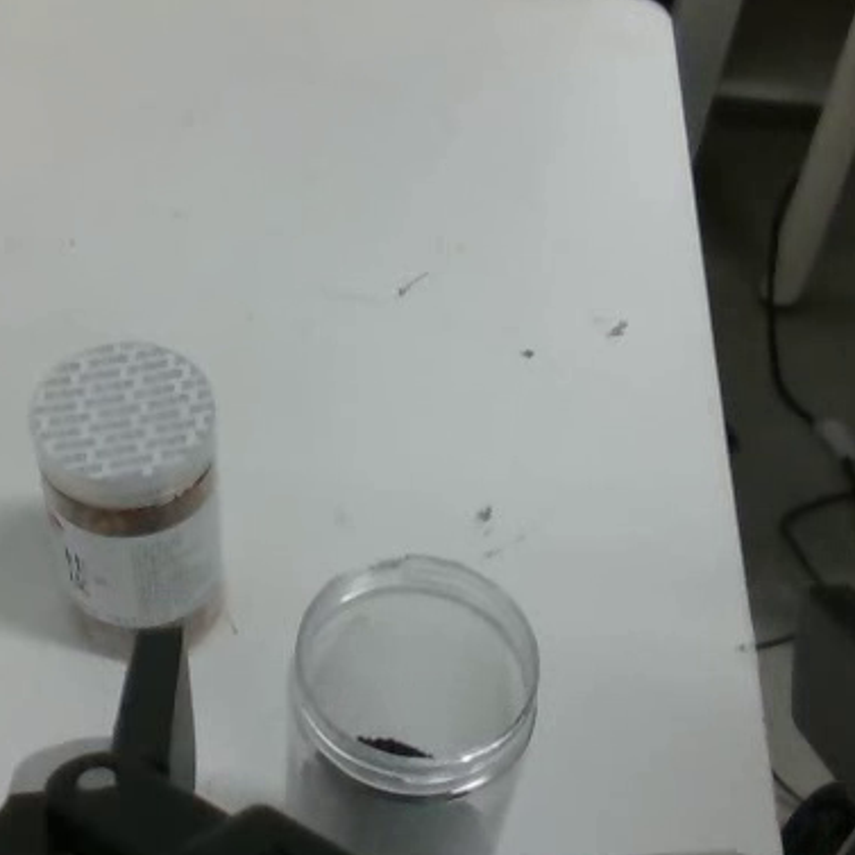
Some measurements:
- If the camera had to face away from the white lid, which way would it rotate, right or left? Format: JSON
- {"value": "right"}
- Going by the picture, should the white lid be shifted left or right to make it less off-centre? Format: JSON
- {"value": "right"}
